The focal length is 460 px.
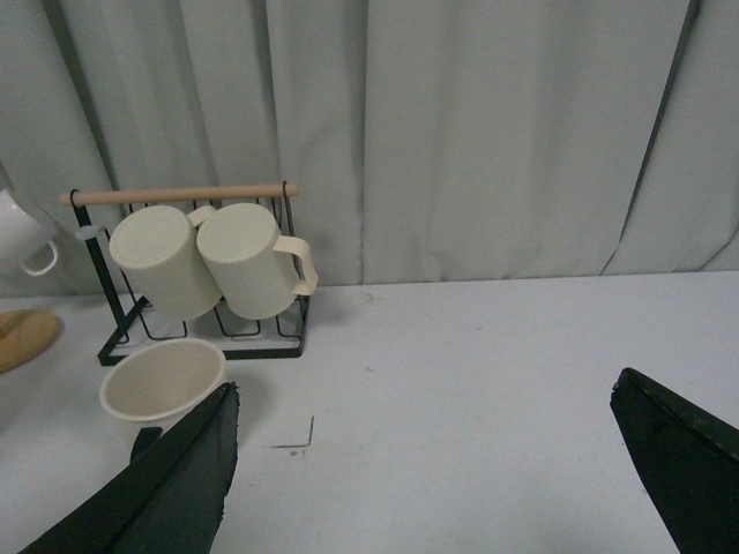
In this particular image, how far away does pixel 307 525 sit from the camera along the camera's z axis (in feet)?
1.128

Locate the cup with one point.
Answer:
(163, 374)

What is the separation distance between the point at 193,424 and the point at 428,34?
0.454 meters

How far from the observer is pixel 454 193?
1.790ft

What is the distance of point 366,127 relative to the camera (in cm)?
49.1

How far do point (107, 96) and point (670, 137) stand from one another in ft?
2.019

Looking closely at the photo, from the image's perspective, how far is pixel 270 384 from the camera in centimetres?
47.5

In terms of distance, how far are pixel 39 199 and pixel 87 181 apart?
0.210ft

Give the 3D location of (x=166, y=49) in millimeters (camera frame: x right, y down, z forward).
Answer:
(-200, -230, 449)

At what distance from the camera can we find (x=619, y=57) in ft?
1.498

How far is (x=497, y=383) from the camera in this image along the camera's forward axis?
0.469 meters

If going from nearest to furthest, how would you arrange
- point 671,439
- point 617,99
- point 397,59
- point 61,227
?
point 671,439 → point 397,59 → point 617,99 → point 61,227

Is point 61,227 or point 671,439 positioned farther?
point 61,227

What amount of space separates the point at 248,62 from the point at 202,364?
294mm

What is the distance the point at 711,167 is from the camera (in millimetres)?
527

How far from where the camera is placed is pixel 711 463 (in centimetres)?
7.4

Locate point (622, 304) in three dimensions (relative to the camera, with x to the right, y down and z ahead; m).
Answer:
(0.324, 0.028, 0.585)

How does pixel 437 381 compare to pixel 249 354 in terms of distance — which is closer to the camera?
pixel 437 381
